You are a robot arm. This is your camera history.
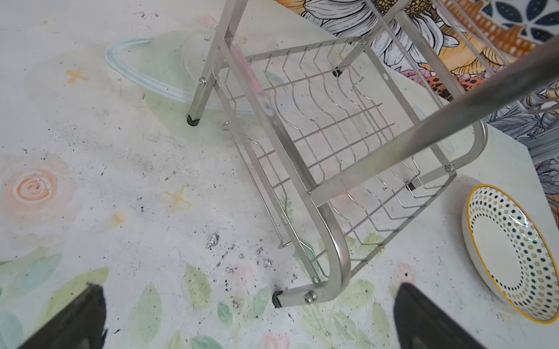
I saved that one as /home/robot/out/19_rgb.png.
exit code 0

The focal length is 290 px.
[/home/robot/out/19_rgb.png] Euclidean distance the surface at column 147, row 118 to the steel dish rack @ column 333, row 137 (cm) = 29
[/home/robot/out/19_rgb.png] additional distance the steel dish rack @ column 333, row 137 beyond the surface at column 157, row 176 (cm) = 16
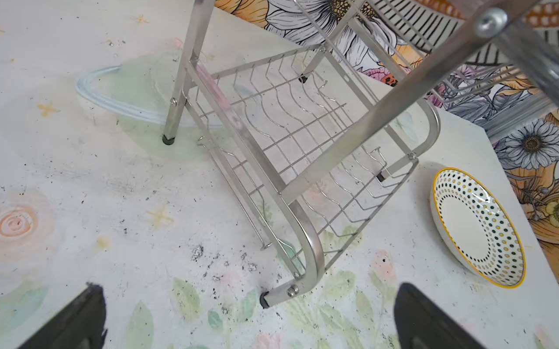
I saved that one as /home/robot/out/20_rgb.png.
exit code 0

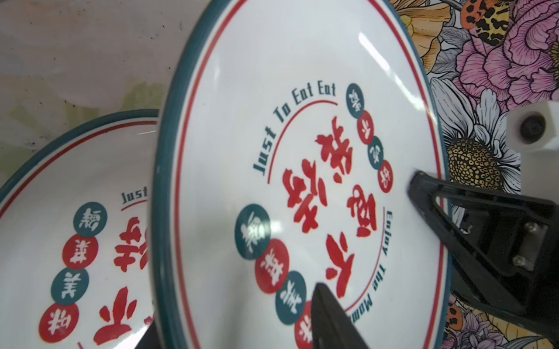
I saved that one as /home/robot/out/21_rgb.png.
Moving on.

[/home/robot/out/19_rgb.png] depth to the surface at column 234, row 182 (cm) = 38
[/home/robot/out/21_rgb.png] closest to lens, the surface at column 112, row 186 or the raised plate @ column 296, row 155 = raised plate @ column 296, row 155
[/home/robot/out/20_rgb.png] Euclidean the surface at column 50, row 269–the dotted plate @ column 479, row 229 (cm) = 69
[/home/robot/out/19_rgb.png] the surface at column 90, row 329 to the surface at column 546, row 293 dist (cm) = 70
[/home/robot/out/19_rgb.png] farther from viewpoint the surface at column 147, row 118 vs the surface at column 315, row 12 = surface at column 315, row 12
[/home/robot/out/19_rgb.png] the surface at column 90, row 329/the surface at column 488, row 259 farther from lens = surface at column 488, row 259
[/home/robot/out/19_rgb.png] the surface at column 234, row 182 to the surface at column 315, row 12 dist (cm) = 40
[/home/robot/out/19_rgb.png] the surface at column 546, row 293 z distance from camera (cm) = 56
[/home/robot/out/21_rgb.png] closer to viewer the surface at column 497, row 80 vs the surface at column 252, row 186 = surface at column 252, row 186
